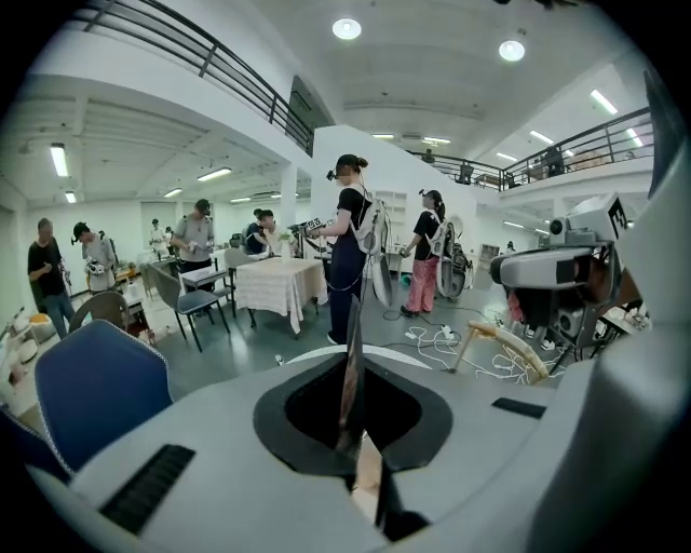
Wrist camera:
**Less than 0.6 m from the camera: is that where the surface at (336, 304) is?**
No

**How much more remote from the camera is the surface at (217, 152) than the surface at (367, 251) in metres?**
1.26 m

**From where this photo was taken, how far away is the surface at (319, 193) in metres?**
4.12 m

**Does the surface at (391, 345) or the surface at (431, 174) sit farther from the camera?**
The surface at (431, 174)

**How much distance separates the camera from the surface at (298, 267) in metres?**
1.55 m

